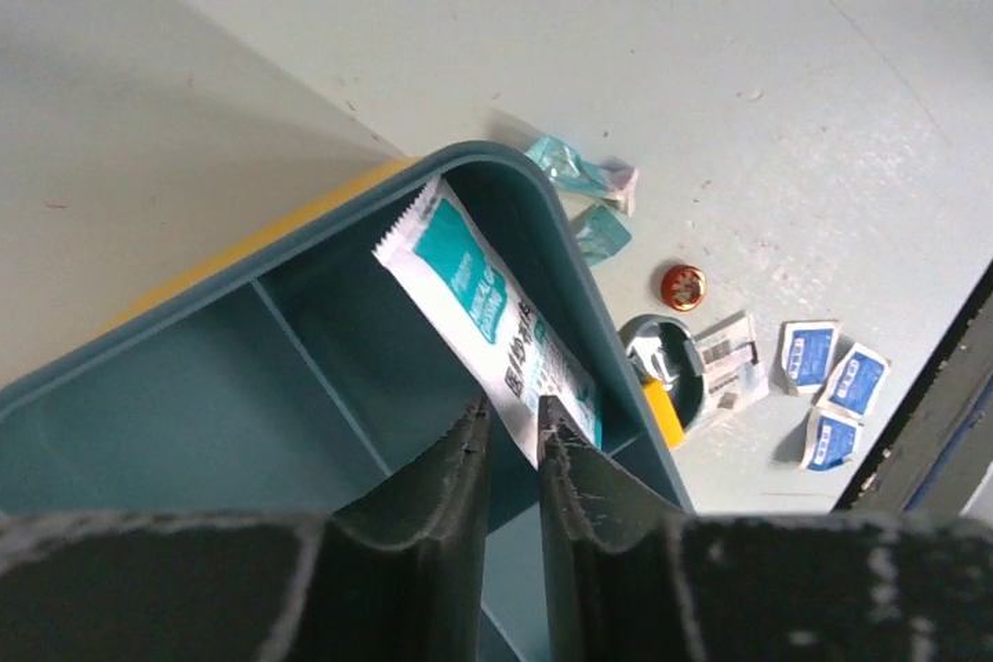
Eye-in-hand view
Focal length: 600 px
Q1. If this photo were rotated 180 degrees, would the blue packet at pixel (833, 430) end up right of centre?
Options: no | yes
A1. no

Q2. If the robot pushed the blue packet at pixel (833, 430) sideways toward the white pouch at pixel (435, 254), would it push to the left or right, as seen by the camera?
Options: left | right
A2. left

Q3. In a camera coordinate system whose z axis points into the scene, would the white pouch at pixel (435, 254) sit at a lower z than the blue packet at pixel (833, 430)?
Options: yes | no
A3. yes

